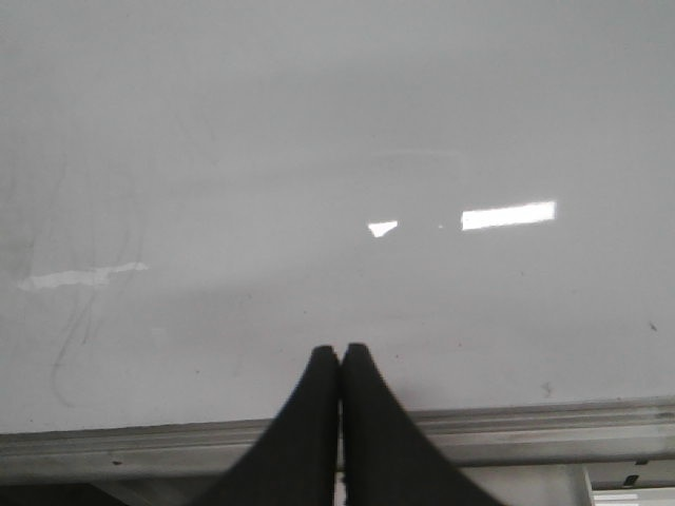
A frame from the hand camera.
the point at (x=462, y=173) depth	18 cm
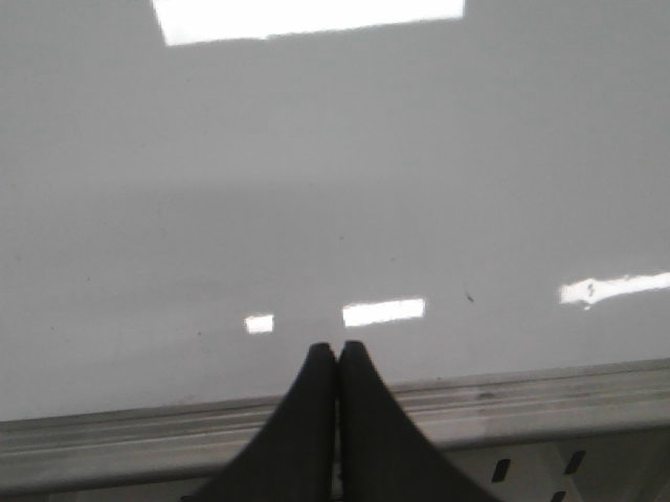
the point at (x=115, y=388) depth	16 cm
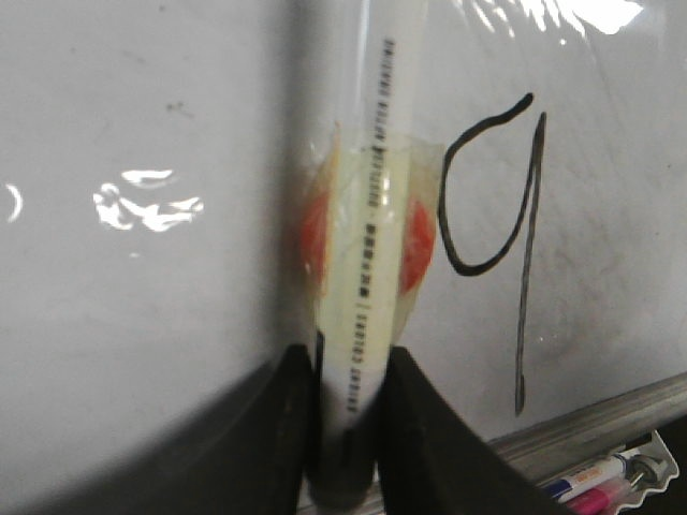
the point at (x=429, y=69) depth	14 cm
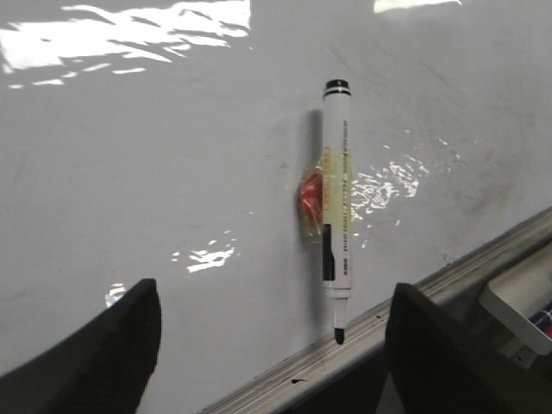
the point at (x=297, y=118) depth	25 cm
